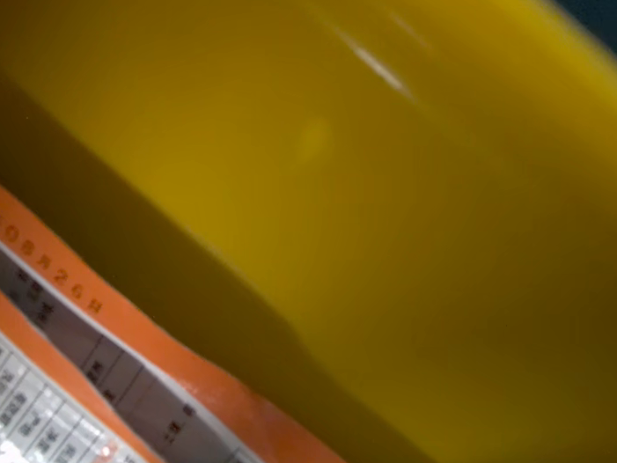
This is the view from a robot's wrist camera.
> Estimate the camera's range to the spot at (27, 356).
~10.2 centimeters
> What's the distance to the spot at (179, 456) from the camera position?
~10.5 centimeters
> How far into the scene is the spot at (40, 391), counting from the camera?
~10.3 centimeters
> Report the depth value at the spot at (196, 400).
~10.5 centimeters
